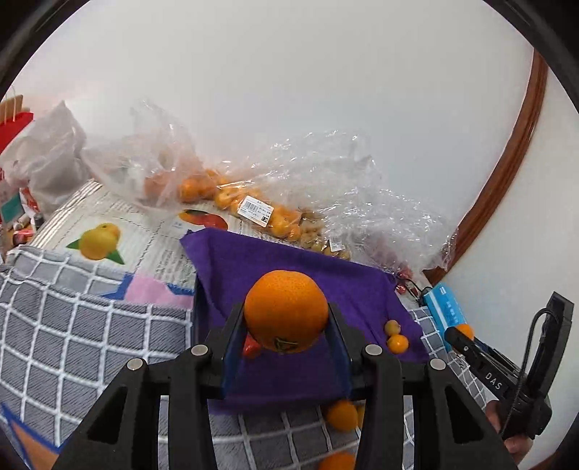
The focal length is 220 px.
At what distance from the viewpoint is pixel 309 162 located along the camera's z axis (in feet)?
1.21

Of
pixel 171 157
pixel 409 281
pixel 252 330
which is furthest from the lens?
pixel 409 281

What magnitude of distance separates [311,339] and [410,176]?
1.700 ft

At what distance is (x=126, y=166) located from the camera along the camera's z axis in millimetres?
232

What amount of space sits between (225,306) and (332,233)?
0.24 m

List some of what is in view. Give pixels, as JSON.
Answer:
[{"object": "purple cloth", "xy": [290, 267]}]

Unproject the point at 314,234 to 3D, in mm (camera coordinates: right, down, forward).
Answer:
(51, -30, 396)

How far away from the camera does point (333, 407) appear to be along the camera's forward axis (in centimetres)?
17.6

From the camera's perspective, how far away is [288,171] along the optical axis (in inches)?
14.64

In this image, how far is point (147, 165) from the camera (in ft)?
0.72

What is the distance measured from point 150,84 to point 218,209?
298mm

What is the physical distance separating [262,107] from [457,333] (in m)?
0.46

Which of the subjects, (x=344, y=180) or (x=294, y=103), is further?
(x=344, y=180)

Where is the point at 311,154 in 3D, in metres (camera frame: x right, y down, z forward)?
(0.044, -0.168, 0.356)

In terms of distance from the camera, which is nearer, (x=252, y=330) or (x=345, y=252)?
(x=252, y=330)

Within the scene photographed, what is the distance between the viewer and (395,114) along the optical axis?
0.36m

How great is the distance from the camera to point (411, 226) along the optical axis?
35.2 centimetres

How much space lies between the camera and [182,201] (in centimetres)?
34.0
